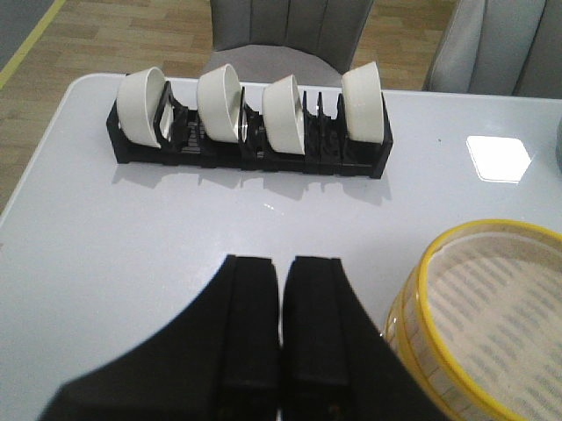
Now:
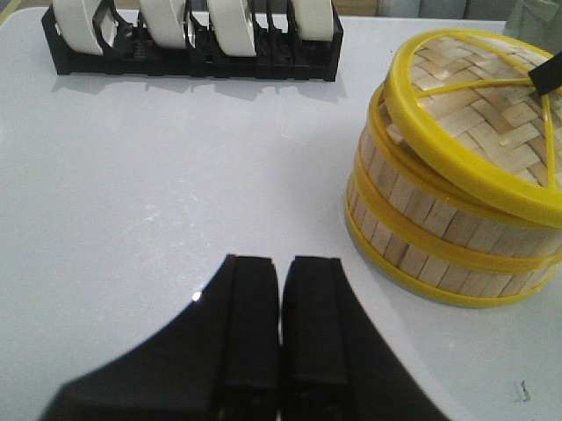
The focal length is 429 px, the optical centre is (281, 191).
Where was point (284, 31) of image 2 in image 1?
[334, 117]
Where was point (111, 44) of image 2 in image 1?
[166, 134]
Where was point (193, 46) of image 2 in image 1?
[244, 139]
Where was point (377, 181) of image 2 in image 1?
[418, 356]
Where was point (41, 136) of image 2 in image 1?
[103, 240]
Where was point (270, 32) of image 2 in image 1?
[319, 120]
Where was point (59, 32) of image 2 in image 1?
[120, 128]
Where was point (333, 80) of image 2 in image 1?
[378, 177]
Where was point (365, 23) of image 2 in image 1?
[414, 100]
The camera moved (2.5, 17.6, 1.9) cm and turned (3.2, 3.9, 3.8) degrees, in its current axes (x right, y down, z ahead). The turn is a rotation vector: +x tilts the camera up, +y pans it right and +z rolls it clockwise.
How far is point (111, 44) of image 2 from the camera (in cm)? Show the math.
Match in image 1: (166, 134)
Lens distortion: small
Corrected for the turn = (166, 134) rotated by (-3.2, -3.9, -3.8) degrees = (132, 166)
Disparity in y = 166 − 44 = 122 px
Pixels from centre = 166 − 191 = -25 px
Depth = (focal length × move down − pixels from centre × move ahead) ÷ disparity = (429 × 17.6 − (-25) × 1.9) ÷ 122 = (7550.4 − (-47.5)) ÷ 122 = 7597.9 ÷ 122 = 62.3 cm
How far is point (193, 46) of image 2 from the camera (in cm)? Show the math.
Match in image 1: (244, 139)
Lens distortion: small
Corrected for the turn = (244, 139) rotated by (-3.2, -3.9, -3.8) degrees = (212, 166)
Disparity in y = 166 − 46 = 120 px
Pixels from centre = 166 − 191 = -25 px
Depth = (focal length × move down − pixels from centre × move ahead) ÷ disparity = (429 × 17.6 − (-25) × 1.9) ÷ 120 = (7550.4 − (-47.5)) ÷ 120 = 7597.9 ÷ 120 = 63.3 cm
